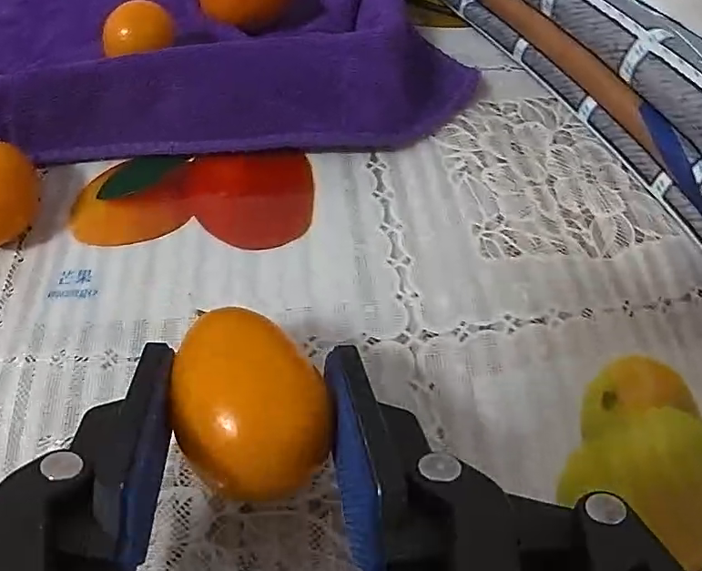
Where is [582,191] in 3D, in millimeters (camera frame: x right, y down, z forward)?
(81, -30, 181)

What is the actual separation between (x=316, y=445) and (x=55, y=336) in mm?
93

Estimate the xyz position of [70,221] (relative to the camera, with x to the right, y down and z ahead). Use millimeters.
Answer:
(-93, -20, 170)

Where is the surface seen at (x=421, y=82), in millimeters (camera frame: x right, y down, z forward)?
(28, -74, 199)

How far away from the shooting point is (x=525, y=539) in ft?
0.235

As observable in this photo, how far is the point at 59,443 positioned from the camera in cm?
12.6

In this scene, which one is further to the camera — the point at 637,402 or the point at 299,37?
the point at 299,37

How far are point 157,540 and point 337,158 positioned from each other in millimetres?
132

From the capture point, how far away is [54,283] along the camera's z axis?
155mm

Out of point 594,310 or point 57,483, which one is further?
point 594,310

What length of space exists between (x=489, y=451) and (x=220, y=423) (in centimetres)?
6.9

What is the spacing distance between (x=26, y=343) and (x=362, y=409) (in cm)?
10.7

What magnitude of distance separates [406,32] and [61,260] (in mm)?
145

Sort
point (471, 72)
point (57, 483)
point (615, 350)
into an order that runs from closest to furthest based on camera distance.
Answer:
point (57, 483) → point (615, 350) → point (471, 72)

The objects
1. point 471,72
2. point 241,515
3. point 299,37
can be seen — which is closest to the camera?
point 241,515

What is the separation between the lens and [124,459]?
74 millimetres

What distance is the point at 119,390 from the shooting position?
13.6 centimetres

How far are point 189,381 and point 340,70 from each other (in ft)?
0.383

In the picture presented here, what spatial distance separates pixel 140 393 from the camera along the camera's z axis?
0.297 ft

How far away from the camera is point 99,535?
0.208ft

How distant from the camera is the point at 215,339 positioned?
0.104 m

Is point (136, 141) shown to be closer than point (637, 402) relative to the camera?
No

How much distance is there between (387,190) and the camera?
0.587 ft
